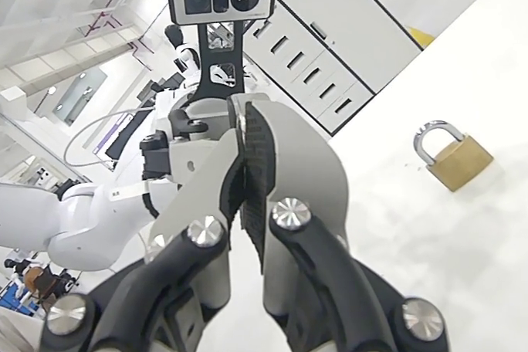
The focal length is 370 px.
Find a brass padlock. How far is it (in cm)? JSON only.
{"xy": [463, 157], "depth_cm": 30.8}
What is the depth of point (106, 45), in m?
6.317
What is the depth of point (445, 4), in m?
2.448
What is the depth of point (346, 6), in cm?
225.4
